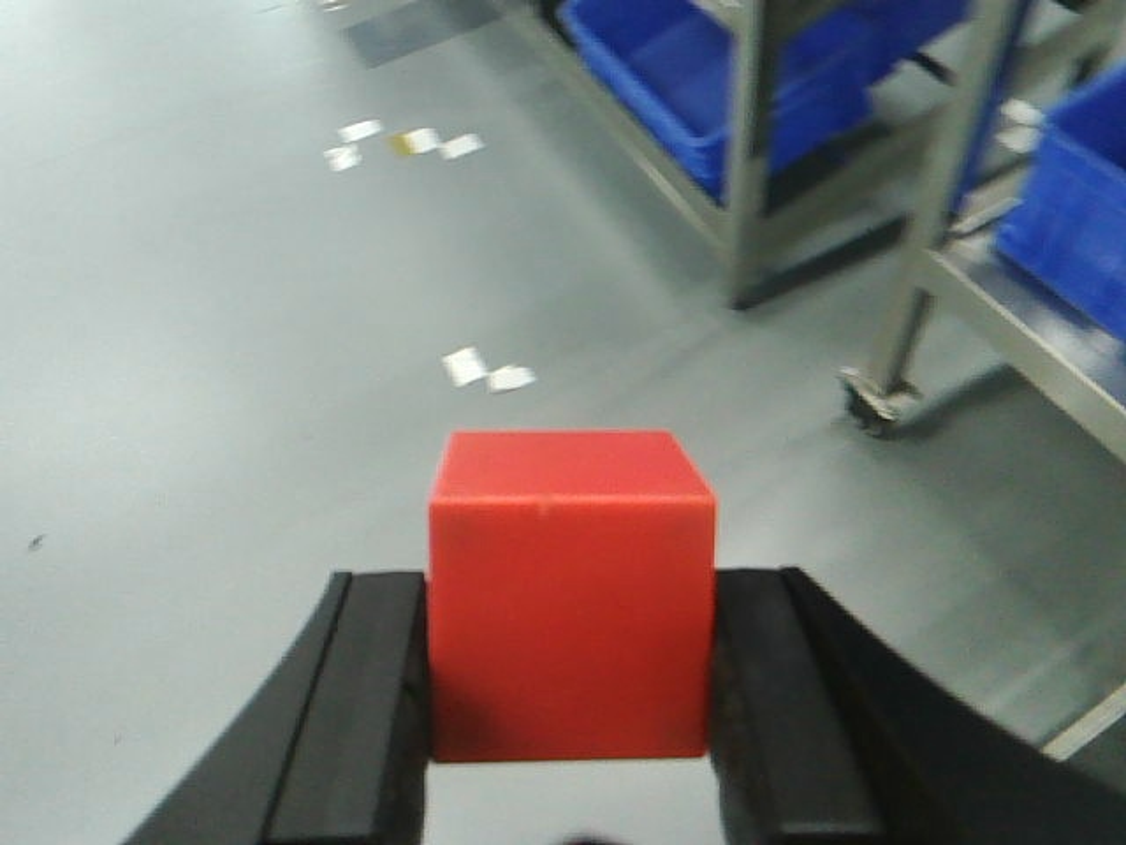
[INFO] breadth of the red cube at pixel (572, 594): 35 mm
